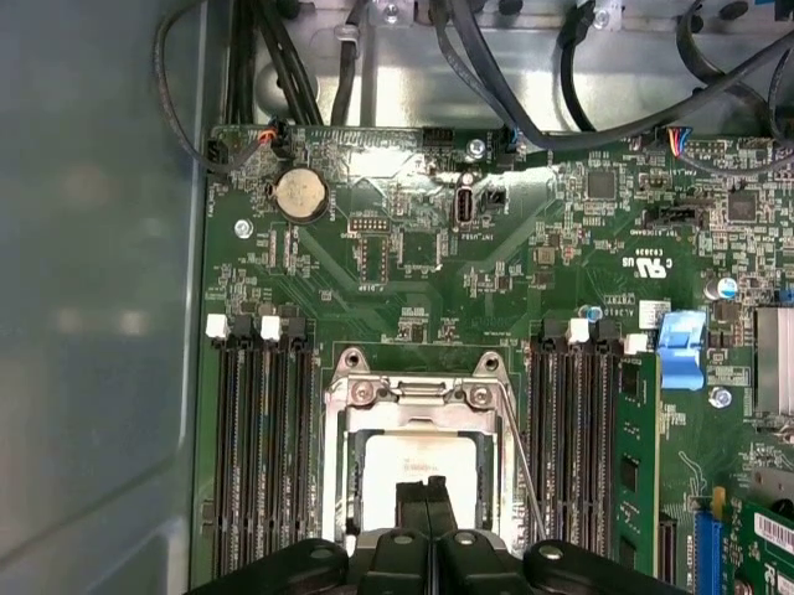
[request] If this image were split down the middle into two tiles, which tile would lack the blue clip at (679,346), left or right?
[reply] left
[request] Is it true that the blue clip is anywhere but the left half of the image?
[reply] yes
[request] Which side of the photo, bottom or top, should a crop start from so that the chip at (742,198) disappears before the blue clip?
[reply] top
